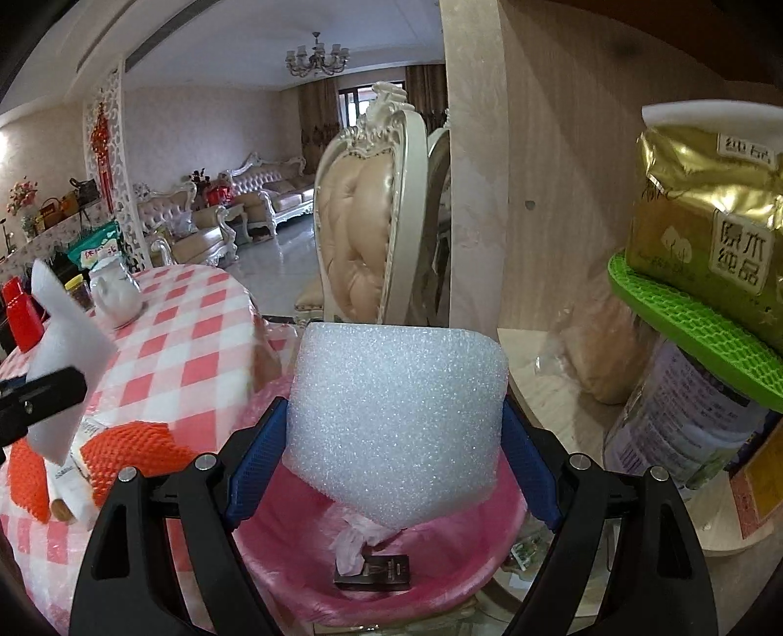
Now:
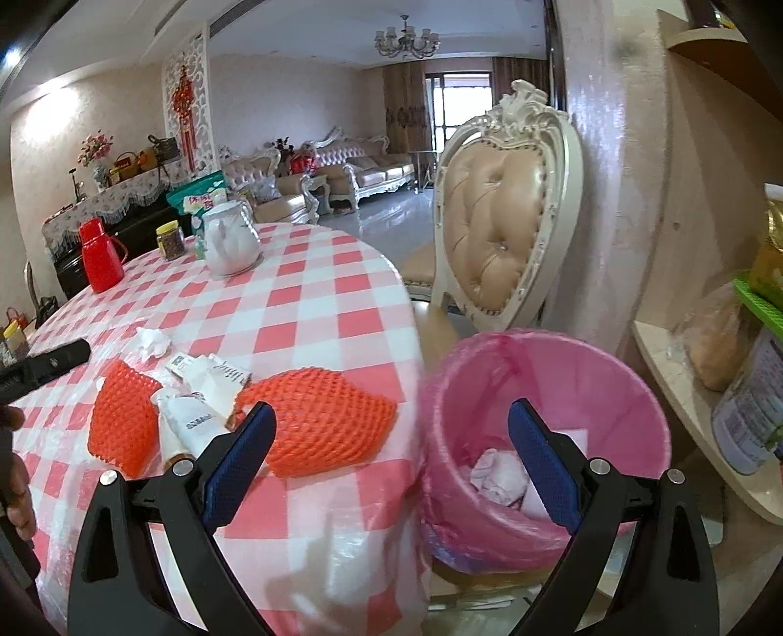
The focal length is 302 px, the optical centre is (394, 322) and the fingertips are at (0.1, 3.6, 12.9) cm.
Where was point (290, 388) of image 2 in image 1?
[109, 446]
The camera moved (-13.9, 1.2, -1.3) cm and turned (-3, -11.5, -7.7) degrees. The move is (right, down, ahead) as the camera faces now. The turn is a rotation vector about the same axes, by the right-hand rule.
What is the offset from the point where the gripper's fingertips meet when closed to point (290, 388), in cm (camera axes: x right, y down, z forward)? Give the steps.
Match in image 1: (109, 446)
Lens distortion: too large to triangulate
Estimated depth ≈ 20.7 cm
Right of the camera ≈ -7.6 cm
Down from the camera ≈ 4.8 cm
From the fingertips = (right, down, depth) - fingertips = (-7.6, 4.8, 20.7) - (0.1, 3.6, 12.9) = (-7.7, 1.2, 7.8) cm
Between the fingers? no
